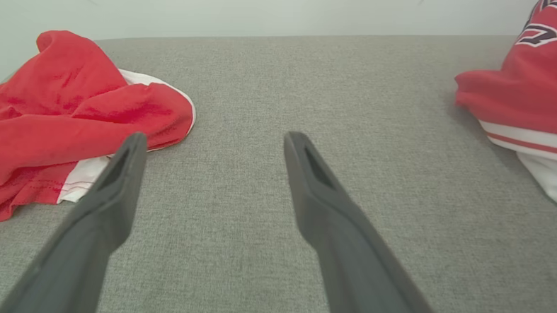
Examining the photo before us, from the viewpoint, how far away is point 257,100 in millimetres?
323

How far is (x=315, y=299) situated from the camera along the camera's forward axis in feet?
0.673

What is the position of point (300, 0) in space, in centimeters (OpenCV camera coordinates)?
(3.9, -26.8, 58.7)

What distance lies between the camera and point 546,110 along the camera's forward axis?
0.257 m

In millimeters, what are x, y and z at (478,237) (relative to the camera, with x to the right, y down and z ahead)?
(123, 50, 240)

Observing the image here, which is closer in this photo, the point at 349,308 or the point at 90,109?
the point at 349,308

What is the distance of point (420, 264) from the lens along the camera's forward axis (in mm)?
224

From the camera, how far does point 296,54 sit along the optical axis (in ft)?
1.324

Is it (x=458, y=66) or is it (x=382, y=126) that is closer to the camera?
(x=382, y=126)

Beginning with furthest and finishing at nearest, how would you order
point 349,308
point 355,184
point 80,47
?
1. point 80,47
2. point 355,184
3. point 349,308

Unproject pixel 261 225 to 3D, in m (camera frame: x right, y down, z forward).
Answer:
(-0.011, 0.045, 0.232)

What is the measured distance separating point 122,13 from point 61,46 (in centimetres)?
33.1

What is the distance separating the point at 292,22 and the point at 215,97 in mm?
347

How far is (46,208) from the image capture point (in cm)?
22.7

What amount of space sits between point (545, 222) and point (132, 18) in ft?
2.038

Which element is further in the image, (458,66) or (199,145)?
(458,66)

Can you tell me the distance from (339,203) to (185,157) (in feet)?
0.656

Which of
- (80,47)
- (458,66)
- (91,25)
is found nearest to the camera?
(80,47)

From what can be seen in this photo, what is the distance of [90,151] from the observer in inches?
8.93

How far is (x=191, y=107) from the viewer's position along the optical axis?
287 millimetres

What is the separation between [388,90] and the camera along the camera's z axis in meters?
0.347

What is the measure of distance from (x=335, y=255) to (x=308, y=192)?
0.67 inches

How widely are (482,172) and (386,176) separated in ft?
0.228
